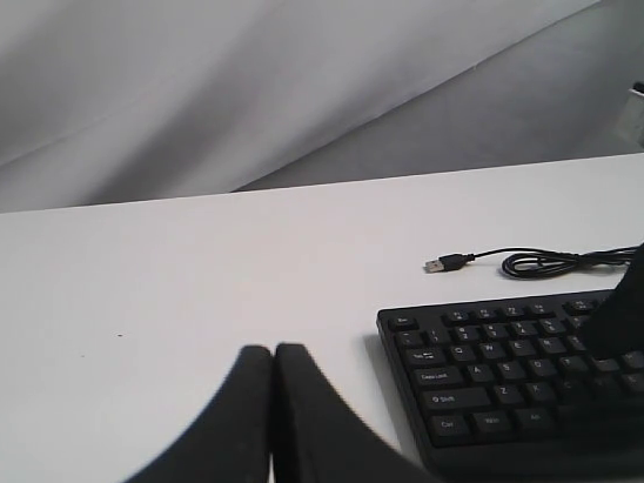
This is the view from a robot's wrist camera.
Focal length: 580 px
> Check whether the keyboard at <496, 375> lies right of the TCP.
yes
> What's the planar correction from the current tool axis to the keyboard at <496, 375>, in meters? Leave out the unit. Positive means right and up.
0.141, -0.126
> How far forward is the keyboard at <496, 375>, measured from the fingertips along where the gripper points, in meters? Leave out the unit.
0.215
